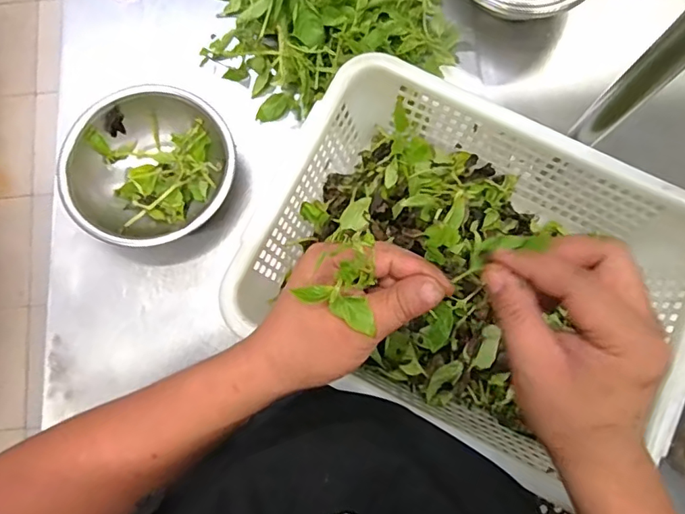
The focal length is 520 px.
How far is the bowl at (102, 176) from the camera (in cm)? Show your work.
Endpoints: (56, 163), (236, 163)
Physical size ≈ 17.3 cm
Apparent size = 236 - 56 = 180 px
Distance from the camera = focal length * physical size / apparent size = 520 * 17.3 / 180 = 50.0 cm
